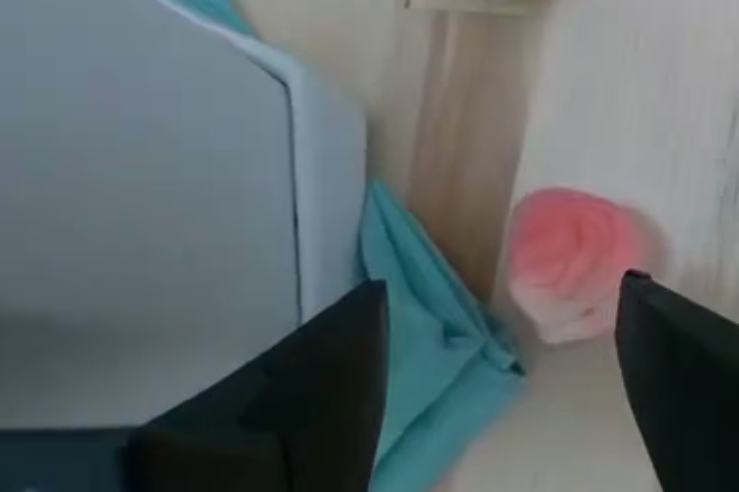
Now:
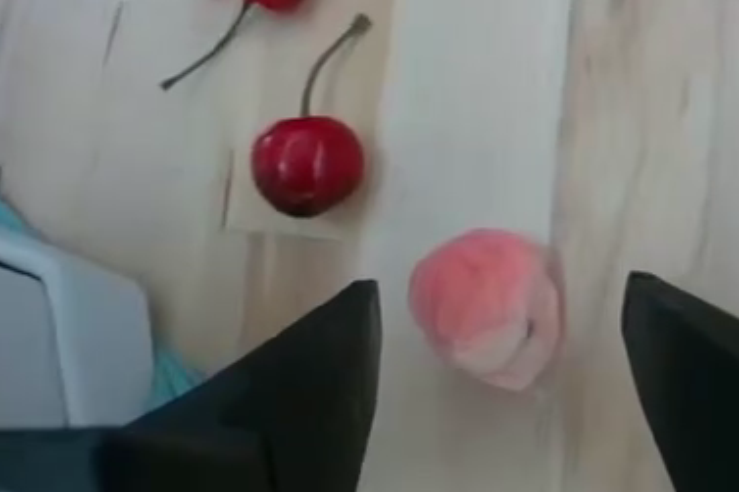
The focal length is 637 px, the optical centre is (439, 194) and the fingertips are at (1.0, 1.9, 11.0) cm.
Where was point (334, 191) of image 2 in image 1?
out of view
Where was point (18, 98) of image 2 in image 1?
out of view
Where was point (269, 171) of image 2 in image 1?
out of view
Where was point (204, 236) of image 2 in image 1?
[389, 18]
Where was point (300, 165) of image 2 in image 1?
out of view
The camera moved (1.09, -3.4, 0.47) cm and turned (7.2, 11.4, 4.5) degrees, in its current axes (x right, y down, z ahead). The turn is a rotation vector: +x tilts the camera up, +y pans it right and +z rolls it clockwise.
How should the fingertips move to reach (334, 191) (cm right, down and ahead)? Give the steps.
Match in image 1: out of view, so can't triangulate
Depth ≈ 14.0 cm
Right of the camera = (x − centre x) × depth ÷ focal length = (334 − 439) × 14.0 ÷ 637 = -2.3 cm
Down from the camera = (y − centre y) × depth ÷ focal length = (191 − 194) × 14.0 ÷ 637 = -0.1 cm
From the fingertips = (right, down, depth) − fingertips = (-2.3, -0.1, 14.0) − (1.0, 1.9, 11.0) = (-3.3, -2.0, 3.0) cm
Would closing now pinch that exact spot? no
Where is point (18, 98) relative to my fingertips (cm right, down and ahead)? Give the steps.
Match in image 1: out of view, so can't triangulate
Depth ≈ 18.9 cm
Right of the camera ≈ -12.7 cm
Down from the camera ≈ -2.9 cm
From the fingertips = (right, down, depth) − fingertips = (-12.7, -2.9, 18.9) − (1.0, 1.9, 11.0) = (-13.7, -4.8, 7.9) cm
Would closing now pinch that exact spot? no
